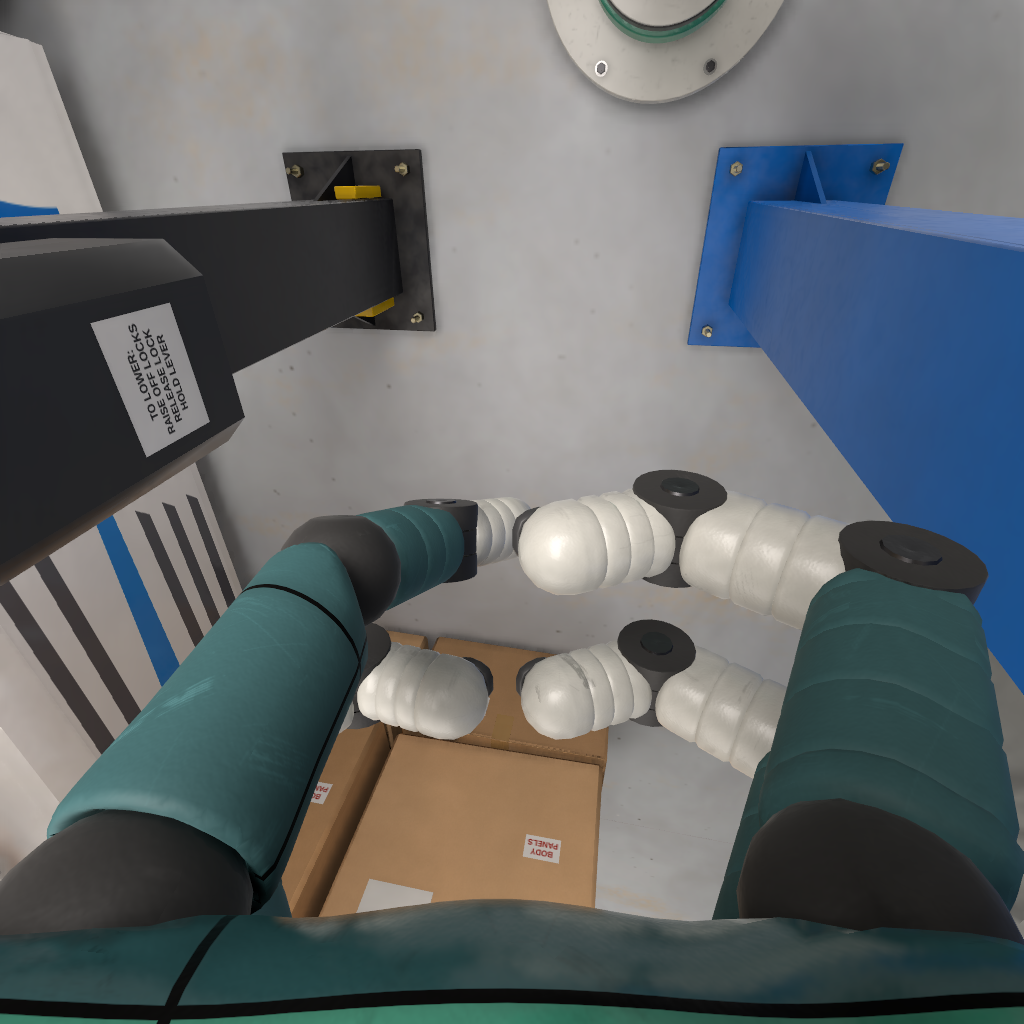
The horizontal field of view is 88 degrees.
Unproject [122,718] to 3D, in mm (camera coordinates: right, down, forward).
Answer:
(-1159, 615, 1567)

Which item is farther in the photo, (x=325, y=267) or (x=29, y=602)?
(x=29, y=602)

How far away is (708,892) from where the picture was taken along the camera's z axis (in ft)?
9.082

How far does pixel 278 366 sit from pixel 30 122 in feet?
2.348

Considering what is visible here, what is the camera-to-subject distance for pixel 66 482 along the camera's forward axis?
384mm

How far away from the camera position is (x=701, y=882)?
2730 mm

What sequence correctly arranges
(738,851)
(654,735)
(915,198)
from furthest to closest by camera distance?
(654,735) → (915,198) → (738,851)

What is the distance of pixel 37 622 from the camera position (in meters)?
1.301

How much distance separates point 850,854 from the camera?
0.039m

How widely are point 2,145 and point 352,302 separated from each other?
0.815 metres

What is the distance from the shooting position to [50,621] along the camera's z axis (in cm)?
133.2

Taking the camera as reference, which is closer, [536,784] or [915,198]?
[915,198]

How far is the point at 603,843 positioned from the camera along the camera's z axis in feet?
8.916

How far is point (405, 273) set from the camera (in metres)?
1.401

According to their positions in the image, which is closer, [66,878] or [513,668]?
[66,878]

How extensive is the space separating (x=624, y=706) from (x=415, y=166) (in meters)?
1.473

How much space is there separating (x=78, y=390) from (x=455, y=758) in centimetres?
160.6

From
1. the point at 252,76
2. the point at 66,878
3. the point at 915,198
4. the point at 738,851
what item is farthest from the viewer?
the point at 252,76

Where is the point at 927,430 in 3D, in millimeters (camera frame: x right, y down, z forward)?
(337, -66, 427)

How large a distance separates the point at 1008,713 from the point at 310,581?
5.261ft

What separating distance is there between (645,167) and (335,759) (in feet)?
6.000

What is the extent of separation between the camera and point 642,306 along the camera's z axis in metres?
1.345

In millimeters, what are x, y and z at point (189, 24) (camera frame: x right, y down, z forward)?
(-747, -1128, 1218)
